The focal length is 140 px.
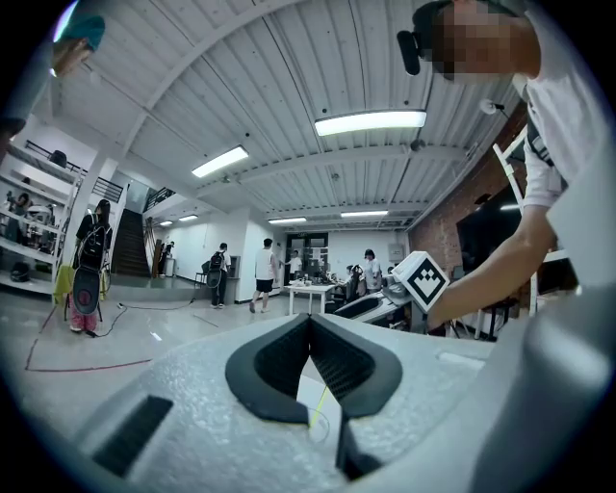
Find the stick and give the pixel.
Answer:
(317, 409)

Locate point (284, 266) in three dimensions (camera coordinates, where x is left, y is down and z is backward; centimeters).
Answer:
(82.4, 70.0, -484.5)

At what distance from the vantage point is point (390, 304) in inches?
8.26

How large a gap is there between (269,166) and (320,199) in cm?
168.2

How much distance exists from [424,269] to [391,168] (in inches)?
118.20

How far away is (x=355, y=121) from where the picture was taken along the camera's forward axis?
1240 mm

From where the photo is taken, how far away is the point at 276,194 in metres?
3.619

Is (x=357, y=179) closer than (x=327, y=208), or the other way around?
(x=357, y=179)

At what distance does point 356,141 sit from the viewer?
1908 mm

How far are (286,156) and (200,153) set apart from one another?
161.2 cm

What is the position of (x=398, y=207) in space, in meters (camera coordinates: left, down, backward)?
(-2.461, -1.043, -3.532)

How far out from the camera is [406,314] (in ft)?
0.638

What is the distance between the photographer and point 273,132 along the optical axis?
1.817 meters

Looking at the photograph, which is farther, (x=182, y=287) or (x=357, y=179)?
(x=182, y=287)

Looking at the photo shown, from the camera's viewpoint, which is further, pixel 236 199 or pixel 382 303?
pixel 236 199

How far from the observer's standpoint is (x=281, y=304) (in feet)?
12.770

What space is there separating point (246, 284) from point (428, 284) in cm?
425.4

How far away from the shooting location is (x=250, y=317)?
9.245 feet
